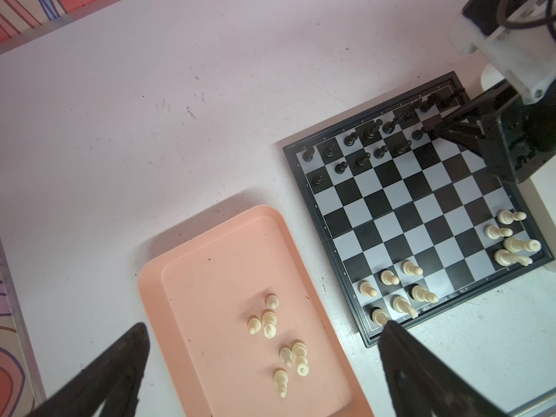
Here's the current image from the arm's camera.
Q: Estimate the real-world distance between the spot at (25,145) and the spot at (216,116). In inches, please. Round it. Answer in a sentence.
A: Going straight from the spot at (25,145) to the spot at (216,116) covers 11 in.
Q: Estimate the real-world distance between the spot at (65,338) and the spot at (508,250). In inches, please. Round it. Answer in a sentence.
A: Going straight from the spot at (65,338) to the spot at (508,250) covers 22 in.
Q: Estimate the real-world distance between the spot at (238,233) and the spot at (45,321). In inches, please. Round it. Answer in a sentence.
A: Going straight from the spot at (238,233) to the spot at (45,321) covers 11 in.
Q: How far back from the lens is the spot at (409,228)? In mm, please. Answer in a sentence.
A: The spot at (409,228) is at a depth of 301 mm.
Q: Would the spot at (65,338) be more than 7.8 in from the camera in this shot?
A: Yes
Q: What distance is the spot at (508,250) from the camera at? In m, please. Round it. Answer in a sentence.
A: In this image, the depth of the spot at (508,250) is roughly 0.30 m.
